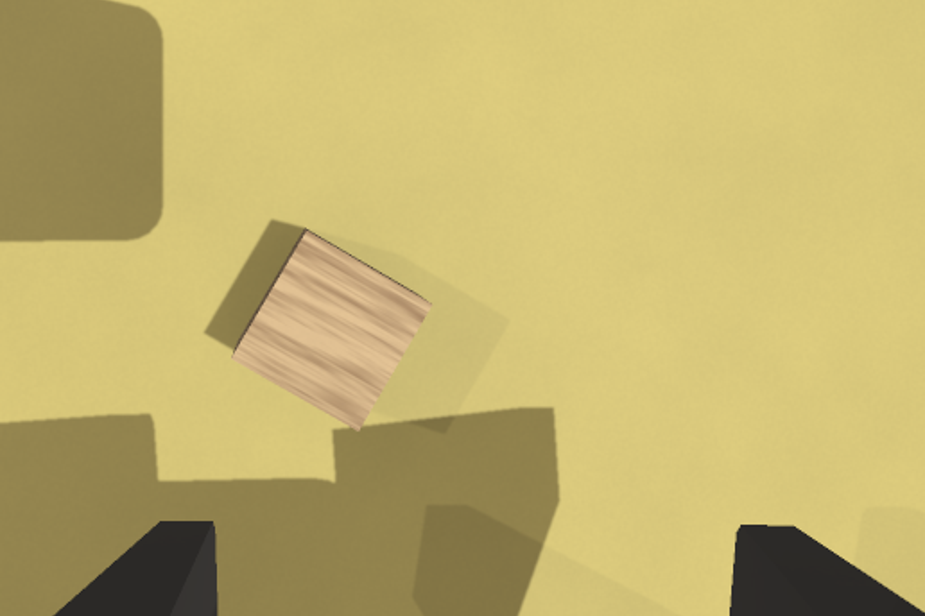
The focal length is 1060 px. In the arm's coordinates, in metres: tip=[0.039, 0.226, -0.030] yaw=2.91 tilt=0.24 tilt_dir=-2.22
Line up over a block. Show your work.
Block: pixel (330, 330)
Spot straight below the gripper: (421, 469)
Error right in the image ≈ -0.017 m
Error up in the image ≈ 0.027 m
Image right, in the arm's axes = (cos(yaw), sin(yaw)) = (cos(2.91), sin(2.91)) = (-0.973, 0.230)
Image up, in the arm's axes = (-sin(yaw), cos(yaw)) = (-0.230, -0.973)
Move = error right * image right + error up * image up = -0.017 * (-0.973, 0.230) + 0.027 * (-0.230, -0.973) = (0.010, -0.030) m
Goal = tip + move = (0.039, 0.226) + (0.010, -0.030) = (0.049, 0.196) m
Distance to move = sqrt(0.010^2 + (-0.030)^2) = 0.032 m
Lined up before the move (within 0.02 m)? 0.032 >= 0.02, so no
